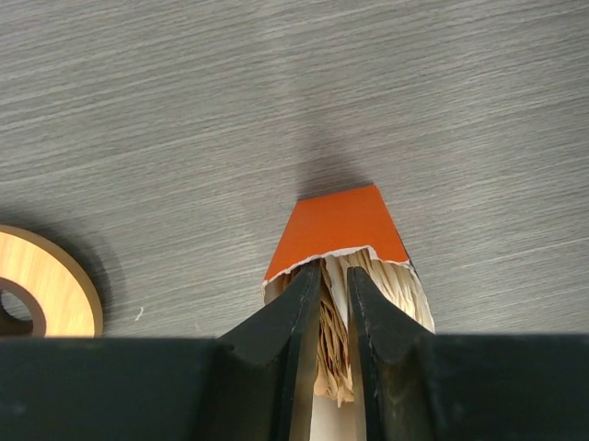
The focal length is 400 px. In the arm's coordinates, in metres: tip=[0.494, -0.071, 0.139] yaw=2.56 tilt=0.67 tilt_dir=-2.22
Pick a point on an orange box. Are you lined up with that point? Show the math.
Orange box: at (339, 220)
Spot straight below the gripper: (331, 273)
Gap right in the image ≈ 0.006 m
Gap up in the image ≈ 0.011 m
Image right, in the arm's axes = (cos(yaw), sin(yaw)) = (cos(2.56), sin(2.56)) = (-0.836, 0.549)
Image up, in the arm's axes = (-sin(yaw), cos(yaw)) = (-0.549, -0.836)
Move = gap right · image right + gap up · image up = 0.006 · (-0.836, 0.549) + 0.011 · (-0.549, -0.836) = (-0.011, -0.006) m
Target = tip + move = (0.494, -0.071) + (-0.011, -0.006) = (0.483, -0.077) m
Distance to move = √((-0.011)² + (-0.006)²) = 0.013 m
Lined up (within 0.02 m)? 0.013 < 0.02, so yes
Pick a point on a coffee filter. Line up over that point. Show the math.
Coffee filter: at (333, 335)
Spot straight below the gripper: (331, 273)
Gap right in the image ≈ 0.001 m
Gap up in the image ≈ -0.023 m
Image right, in the arm's axes = (cos(yaw), sin(yaw)) = (cos(2.56), sin(2.56)) = (-0.836, 0.549)
Image up, in the arm's axes = (-sin(yaw), cos(yaw)) = (-0.549, -0.836)
Move = gap right · image right + gap up · image up = 0.001 · (-0.836, 0.549) + (-0.023) · (-0.549, -0.836) = (0.012, 0.020) m
Target = tip + move = (0.494, -0.071) + (0.012, 0.020) = (0.506, -0.051) m
Distance to move = √(0.012² + 0.020²) = 0.023 m
Lined up before the move (within 0.02 m)? 0.023 ≥ 0.02, so no
